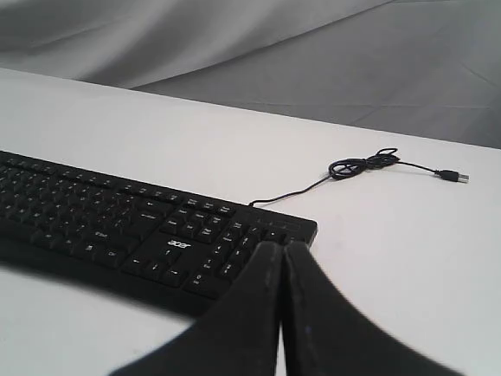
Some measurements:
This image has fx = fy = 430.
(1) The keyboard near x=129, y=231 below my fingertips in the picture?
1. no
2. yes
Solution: 1.
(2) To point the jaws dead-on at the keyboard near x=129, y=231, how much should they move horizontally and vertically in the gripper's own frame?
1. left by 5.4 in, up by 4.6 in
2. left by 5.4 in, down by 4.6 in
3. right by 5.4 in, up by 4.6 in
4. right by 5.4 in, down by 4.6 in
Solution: 2.
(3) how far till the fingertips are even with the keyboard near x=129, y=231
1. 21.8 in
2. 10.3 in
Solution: 2.
